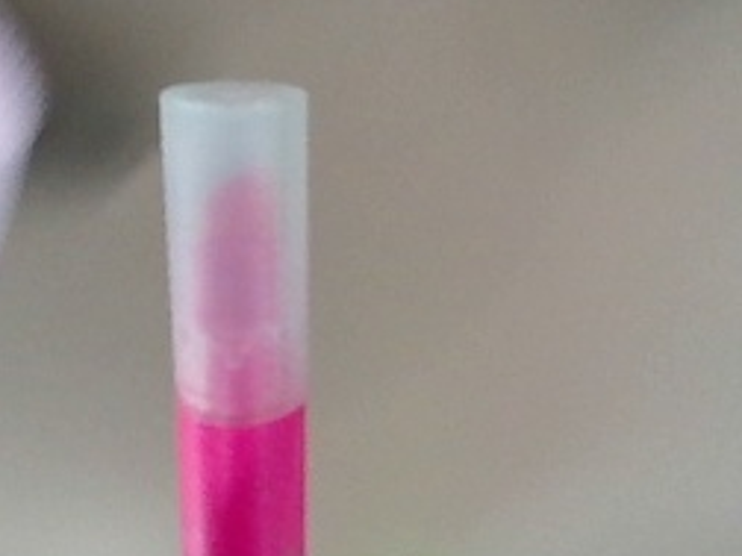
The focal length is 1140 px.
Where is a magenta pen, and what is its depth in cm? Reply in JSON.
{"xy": [228, 133], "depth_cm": 11.1}
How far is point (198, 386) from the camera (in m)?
0.121
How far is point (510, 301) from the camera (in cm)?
34.6
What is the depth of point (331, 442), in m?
0.428
